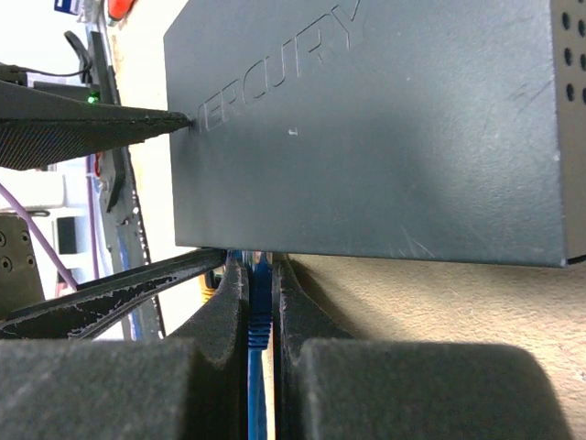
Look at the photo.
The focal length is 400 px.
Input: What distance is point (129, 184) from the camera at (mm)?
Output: 344 millimeters.
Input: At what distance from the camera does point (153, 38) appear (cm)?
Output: 27.8 centimeters.
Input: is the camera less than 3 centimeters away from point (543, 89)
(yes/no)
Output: No.
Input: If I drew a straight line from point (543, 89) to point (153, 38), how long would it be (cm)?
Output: 28.3 centimeters.
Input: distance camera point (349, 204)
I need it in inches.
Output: 3.4 inches.
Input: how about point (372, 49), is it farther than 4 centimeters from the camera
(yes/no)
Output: Yes.
